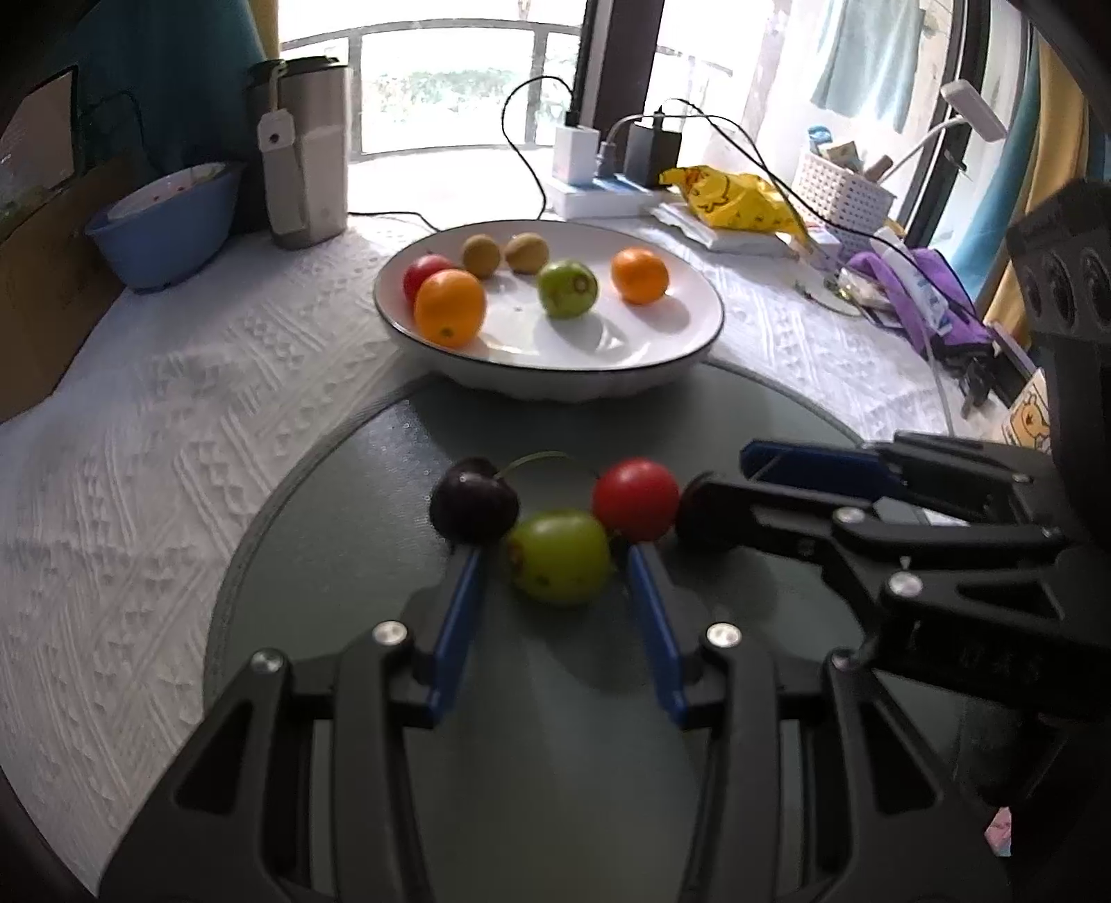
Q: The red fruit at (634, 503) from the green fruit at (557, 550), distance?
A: ~0.029 metres
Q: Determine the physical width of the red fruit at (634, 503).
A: ~0.026 metres
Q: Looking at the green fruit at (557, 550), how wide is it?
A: ~0.027 metres
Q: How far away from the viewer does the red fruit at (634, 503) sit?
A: ~0.124 metres
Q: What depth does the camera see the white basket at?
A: ~0.311 metres
